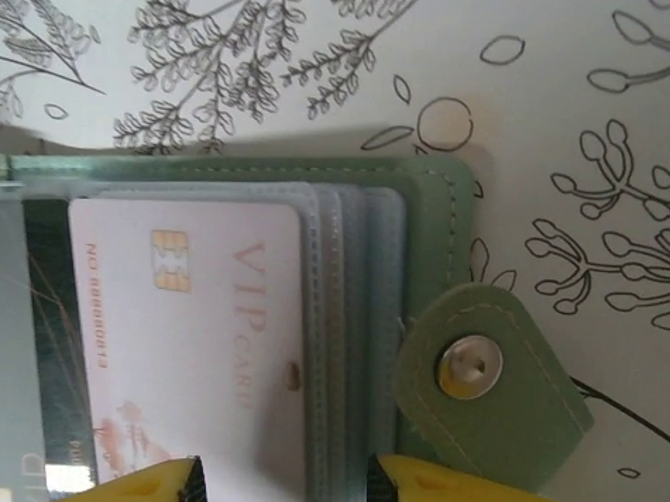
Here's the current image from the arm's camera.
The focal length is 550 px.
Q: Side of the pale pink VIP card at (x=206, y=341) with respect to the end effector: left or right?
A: left
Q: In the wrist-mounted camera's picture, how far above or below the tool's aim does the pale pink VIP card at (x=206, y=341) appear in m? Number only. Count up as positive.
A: 0.018
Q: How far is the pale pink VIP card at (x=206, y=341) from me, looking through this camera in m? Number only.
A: 0.100
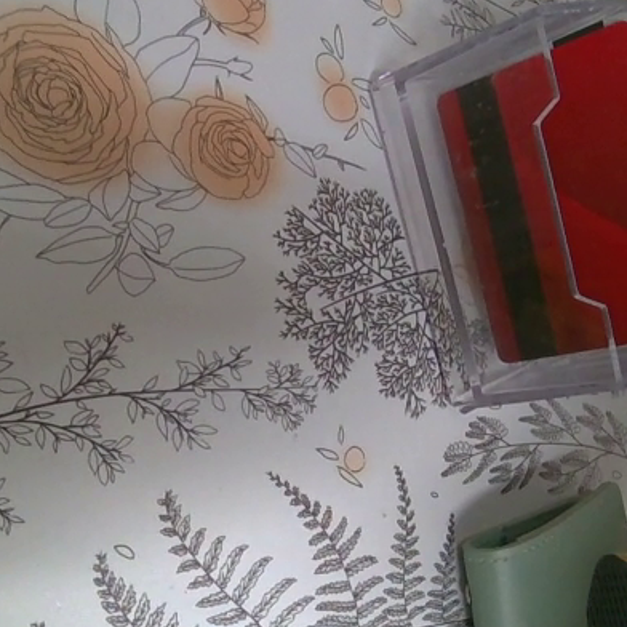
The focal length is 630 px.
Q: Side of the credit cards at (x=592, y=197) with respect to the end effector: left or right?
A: right
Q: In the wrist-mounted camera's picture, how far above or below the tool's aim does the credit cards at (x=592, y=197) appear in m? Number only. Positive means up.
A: 0.037
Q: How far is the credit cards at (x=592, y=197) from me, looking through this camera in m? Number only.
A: 0.171
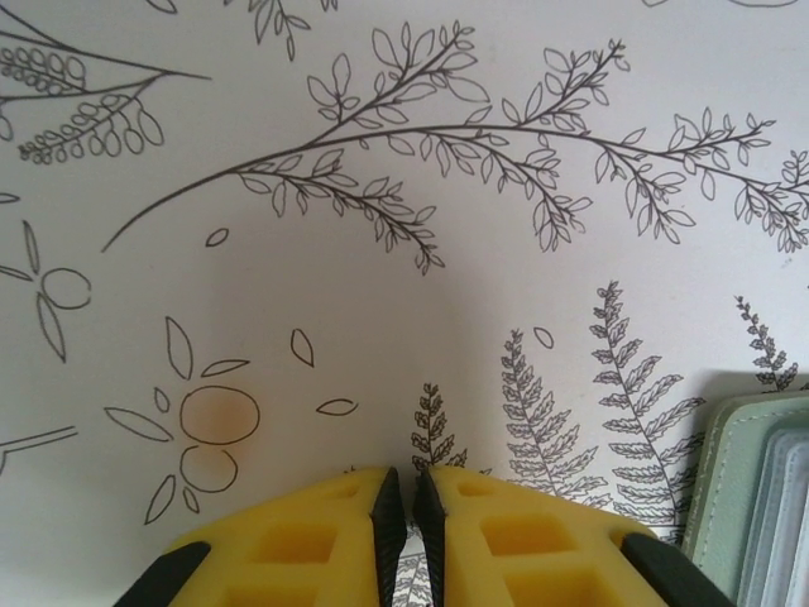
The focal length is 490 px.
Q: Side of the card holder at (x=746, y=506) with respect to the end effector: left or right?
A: right
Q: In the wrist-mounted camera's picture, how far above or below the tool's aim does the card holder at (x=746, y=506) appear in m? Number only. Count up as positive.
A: -0.013
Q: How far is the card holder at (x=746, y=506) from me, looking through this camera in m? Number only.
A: 0.104
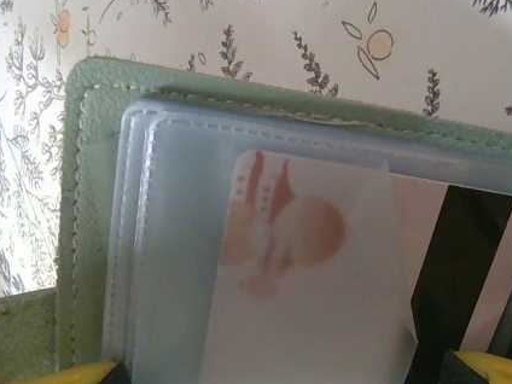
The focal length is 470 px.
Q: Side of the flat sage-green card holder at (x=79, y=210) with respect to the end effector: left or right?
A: left
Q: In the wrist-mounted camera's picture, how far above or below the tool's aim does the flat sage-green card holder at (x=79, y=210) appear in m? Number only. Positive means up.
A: 0.037
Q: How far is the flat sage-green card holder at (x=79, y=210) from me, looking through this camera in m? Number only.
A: 0.078
